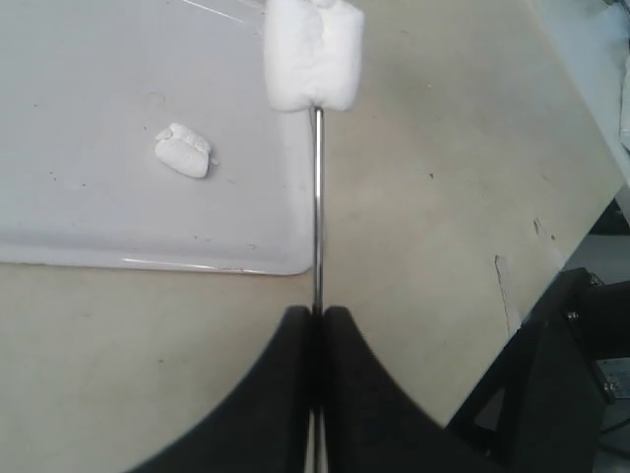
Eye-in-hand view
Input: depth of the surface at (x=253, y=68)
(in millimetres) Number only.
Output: 320
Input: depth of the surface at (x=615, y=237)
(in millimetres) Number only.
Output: 1770
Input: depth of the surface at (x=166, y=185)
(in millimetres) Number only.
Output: 252
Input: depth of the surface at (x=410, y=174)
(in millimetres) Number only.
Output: 394
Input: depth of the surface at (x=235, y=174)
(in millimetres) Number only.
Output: 282
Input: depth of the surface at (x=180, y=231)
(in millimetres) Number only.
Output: 248
